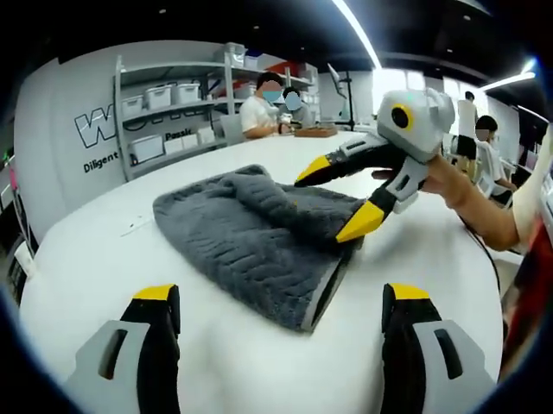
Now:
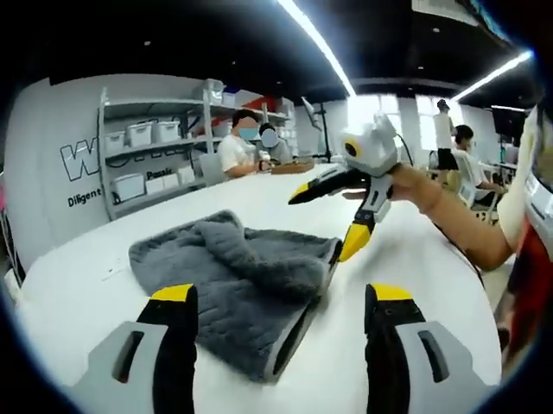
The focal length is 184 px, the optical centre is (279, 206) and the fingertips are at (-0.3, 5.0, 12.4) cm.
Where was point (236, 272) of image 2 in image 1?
[270, 222]
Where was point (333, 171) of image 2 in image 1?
[361, 143]
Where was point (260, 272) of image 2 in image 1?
[302, 220]
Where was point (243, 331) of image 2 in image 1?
[281, 278]
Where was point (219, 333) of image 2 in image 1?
[255, 280]
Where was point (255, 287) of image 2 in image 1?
[292, 236]
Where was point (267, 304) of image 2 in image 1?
[305, 253]
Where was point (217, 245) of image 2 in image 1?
[253, 194]
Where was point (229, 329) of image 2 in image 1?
[266, 276]
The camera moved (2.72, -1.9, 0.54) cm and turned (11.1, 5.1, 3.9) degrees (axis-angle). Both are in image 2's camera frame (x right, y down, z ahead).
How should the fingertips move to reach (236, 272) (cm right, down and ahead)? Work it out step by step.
In image 1: (270, 222)
Lens distortion: too large to triangulate
Depth by eye ≈ 21.4 cm
Right of the camera ≈ -5.4 cm
Down from the camera ≈ 8.3 cm
From the fingertips = (right, down, depth) − fingertips = (-5.4, 8.3, 21.4) − (-0.3, 5.0, 12.4) = (-5.1, 3.3, 9.0) cm
Is that point where the fingertips would close? no
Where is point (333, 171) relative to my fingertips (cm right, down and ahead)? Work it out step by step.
In image 1: (361, 143)
Lens distortion: too large to triangulate
Depth by eye ≈ 30.5 cm
Right of the camera ≈ 9.4 cm
Down from the camera ≈ -6.1 cm
From the fingertips = (right, down, depth) − fingertips = (9.4, -6.1, 30.5) − (-0.3, 5.0, 12.4) = (9.7, -11.1, 18.1) cm
Is that point where the fingertips would close? no
